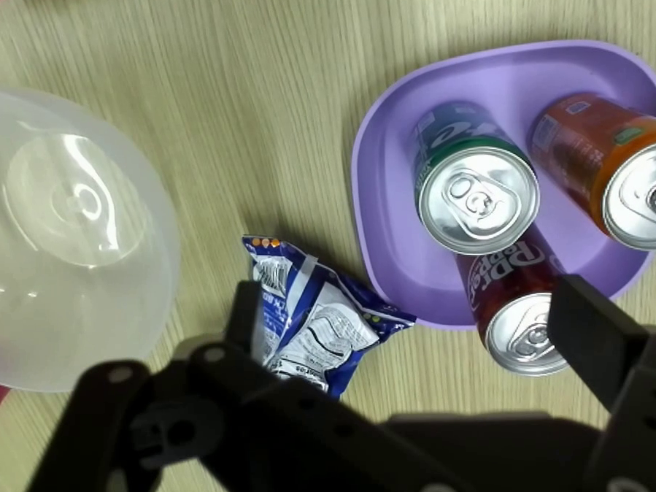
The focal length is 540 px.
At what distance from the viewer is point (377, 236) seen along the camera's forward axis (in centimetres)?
37.7

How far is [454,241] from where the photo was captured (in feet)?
0.89

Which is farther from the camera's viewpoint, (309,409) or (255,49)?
(255,49)

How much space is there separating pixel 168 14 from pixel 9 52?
0.372 ft

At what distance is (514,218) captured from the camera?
263 millimetres

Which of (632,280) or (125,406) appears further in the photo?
(632,280)

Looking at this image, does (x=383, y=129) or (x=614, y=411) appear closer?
(x=614, y=411)

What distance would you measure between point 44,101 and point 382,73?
19.8cm

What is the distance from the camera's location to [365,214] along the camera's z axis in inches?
14.27

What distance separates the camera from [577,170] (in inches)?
11.00

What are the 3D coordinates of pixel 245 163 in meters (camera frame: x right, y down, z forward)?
(-0.057, -0.057, 0.367)

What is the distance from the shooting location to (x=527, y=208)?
0.859ft

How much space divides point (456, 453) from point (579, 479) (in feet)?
0.06

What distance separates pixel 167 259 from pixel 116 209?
9.4cm

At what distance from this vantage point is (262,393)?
0.10 metres

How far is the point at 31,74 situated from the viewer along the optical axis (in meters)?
0.35

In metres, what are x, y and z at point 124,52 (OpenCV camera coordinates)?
(-0.132, -0.125, 0.340)

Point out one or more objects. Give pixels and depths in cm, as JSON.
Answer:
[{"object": "green can", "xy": [476, 178], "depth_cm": 25.8}, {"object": "tray", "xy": [386, 229], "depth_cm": 38.1}, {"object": "bowl", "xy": [83, 325], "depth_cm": 38.8}, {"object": "blue bag", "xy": [317, 314], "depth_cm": 34.5}, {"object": "orange can", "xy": [630, 168], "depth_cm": 24.8}, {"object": "red can", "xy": [513, 288], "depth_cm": 28.4}]
